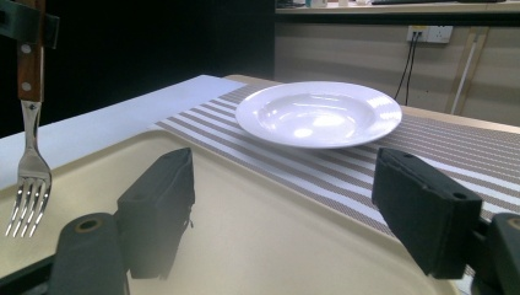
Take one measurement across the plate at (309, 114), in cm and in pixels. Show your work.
True size ≈ 20.3 cm
Opposite edges: (236, 114), (401, 114)
Apparent size = 401 − 236 = 165 px
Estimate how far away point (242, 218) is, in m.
0.23
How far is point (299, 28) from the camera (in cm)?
160.8
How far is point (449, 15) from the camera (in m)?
0.87
